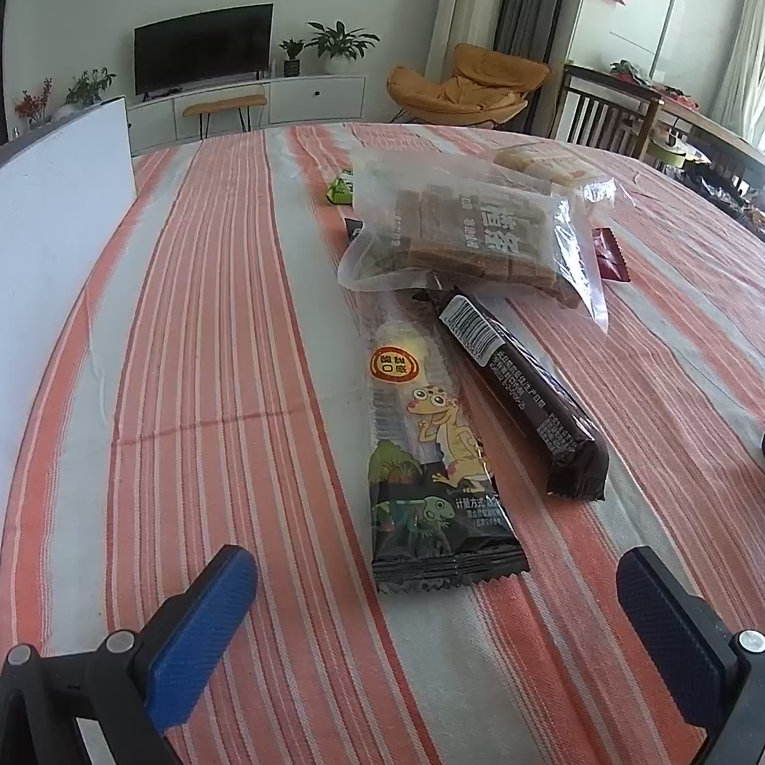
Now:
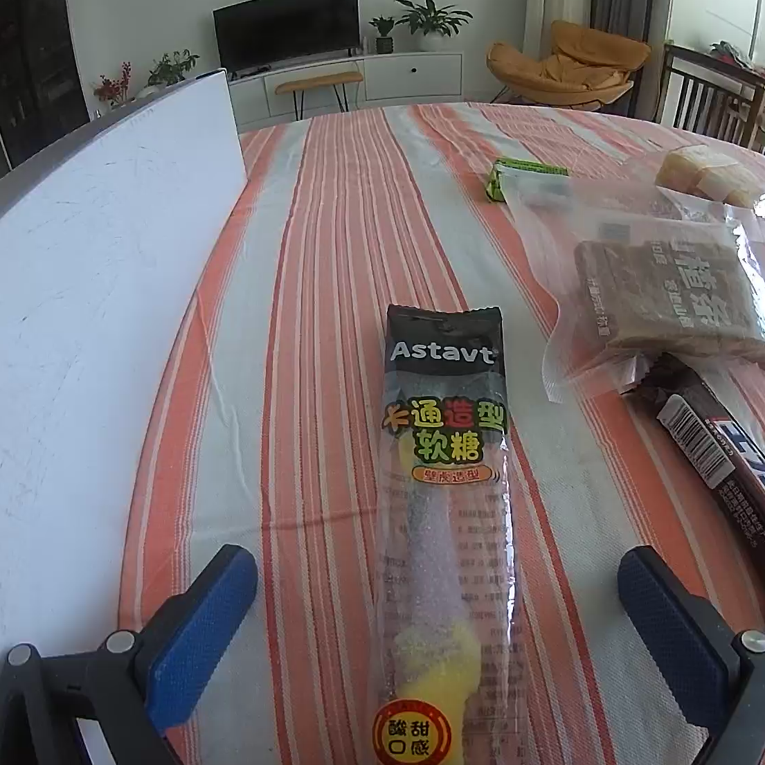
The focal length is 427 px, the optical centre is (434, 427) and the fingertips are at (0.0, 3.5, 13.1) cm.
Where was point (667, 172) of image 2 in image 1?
[499, 160]
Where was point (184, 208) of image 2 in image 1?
[79, 217]
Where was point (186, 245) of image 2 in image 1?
[79, 248]
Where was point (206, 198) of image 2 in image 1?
[98, 211]
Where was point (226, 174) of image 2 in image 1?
[116, 193]
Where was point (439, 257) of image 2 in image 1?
[275, 249]
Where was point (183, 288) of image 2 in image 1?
[75, 283]
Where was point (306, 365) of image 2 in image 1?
[158, 332]
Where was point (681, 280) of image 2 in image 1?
[481, 220]
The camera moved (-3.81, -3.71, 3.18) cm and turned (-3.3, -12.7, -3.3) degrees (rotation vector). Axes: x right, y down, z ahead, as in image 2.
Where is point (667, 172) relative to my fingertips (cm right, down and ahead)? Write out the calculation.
Match in image 1: (499, 160)
Lens distortion: too large to triangulate
Depth by eye ≈ 21.5 cm
Right of the camera ≈ 15.5 cm
Down from the camera ≈ -16.9 cm
From the fingertips = (right, down, depth) - fingertips = (15.5, -16.9, 21.5) - (0.0, 3.5, 13.1) = (15.5, -20.4, 8.4) cm
Between the fingers? no
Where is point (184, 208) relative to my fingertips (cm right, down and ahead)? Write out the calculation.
Match in image 1: (79, 217)
Lens distortion: too large to triangulate
Depth by eye ≈ 16.8 cm
Right of the camera ≈ -12.7 cm
Down from the camera ≈ -11.1 cm
From the fingertips = (right, down, depth) - fingertips = (-12.7, -11.1, 16.8) - (0.0, 3.5, 13.1) = (-12.7, -14.6, 3.7) cm
Between the fingers? no
